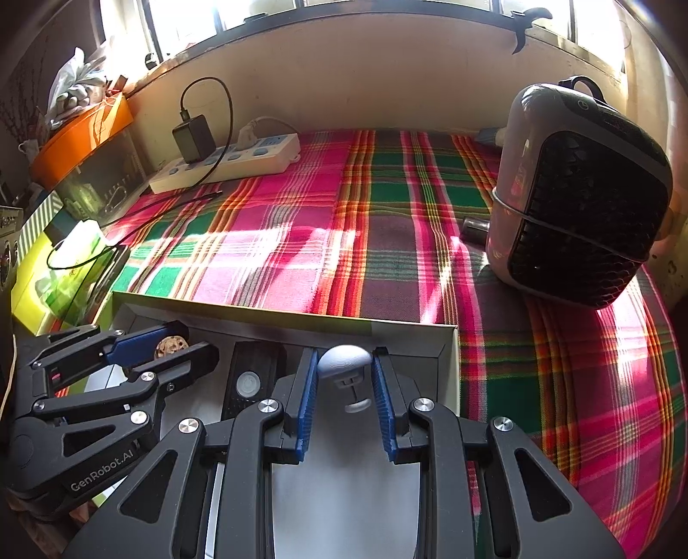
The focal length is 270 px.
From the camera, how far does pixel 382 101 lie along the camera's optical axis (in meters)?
0.313

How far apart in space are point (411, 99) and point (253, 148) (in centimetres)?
23.4

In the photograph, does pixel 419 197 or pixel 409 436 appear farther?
pixel 419 197

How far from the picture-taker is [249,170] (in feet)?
0.949

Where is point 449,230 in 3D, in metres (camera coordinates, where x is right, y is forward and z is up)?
(0.086, 0.197, 0.047)

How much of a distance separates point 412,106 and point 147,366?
0.418 meters

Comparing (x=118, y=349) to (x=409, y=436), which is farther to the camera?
(x=118, y=349)

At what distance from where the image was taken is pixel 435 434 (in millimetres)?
64

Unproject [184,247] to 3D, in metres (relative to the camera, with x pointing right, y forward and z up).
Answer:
(-0.155, 0.226, 0.041)

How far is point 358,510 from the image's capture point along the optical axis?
0.091 m

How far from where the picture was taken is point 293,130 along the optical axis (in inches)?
14.39

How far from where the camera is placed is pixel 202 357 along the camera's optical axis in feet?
0.412

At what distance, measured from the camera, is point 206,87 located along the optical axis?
303 mm

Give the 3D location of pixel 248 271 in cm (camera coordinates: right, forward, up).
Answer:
(-7.1, 19.2, 1.3)

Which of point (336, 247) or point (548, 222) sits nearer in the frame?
point (548, 222)

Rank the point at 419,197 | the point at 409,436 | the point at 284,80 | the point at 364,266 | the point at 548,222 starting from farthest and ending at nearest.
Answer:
the point at 284,80 > the point at 419,197 > the point at 364,266 > the point at 548,222 > the point at 409,436

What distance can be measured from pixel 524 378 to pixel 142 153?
26.68 inches

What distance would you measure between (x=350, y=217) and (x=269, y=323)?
0.406 ft

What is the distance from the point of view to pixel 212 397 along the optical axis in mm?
133

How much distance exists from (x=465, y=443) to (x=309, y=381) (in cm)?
5.9

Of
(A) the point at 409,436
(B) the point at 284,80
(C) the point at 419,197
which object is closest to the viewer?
(A) the point at 409,436

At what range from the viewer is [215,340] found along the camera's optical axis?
0.155 metres

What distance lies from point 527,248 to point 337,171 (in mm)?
218
